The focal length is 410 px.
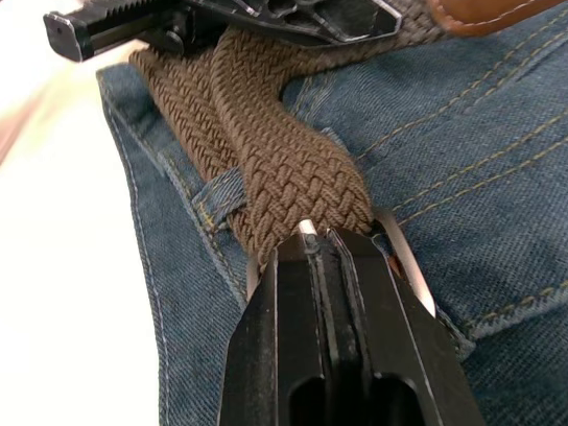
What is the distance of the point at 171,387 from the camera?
11.5cm

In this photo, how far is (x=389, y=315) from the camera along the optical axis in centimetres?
6.2

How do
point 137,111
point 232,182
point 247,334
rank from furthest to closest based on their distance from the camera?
point 137,111, point 232,182, point 247,334

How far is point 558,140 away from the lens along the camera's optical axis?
0.102 metres

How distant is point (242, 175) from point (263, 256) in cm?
3.3

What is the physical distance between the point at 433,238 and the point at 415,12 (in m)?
0.063

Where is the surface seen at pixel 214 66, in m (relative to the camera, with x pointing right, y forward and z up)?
(-0.024, 0.142, 0.050)

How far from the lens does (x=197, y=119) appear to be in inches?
5.61

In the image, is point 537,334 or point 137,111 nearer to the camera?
point 537,334

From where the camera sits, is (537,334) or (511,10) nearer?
(537,334)

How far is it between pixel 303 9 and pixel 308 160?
4.5cm

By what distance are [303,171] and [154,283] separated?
0.072 meters

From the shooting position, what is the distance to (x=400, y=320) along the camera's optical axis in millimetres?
62

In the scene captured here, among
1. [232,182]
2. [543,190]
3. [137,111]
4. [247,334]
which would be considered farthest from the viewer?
[137,111]

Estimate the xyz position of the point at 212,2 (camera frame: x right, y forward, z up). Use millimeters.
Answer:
(-22, 127, 65)

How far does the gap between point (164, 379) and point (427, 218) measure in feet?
0.282

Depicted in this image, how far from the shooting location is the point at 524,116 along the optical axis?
0.360 ft

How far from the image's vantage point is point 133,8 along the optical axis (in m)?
0.127

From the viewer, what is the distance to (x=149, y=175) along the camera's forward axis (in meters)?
0.174

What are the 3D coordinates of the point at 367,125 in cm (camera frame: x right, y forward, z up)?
(2.7, 13.3, 2.8)

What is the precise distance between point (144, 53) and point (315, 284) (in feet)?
0.444

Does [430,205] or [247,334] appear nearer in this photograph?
[247,334]

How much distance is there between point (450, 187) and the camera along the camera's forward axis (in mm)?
107
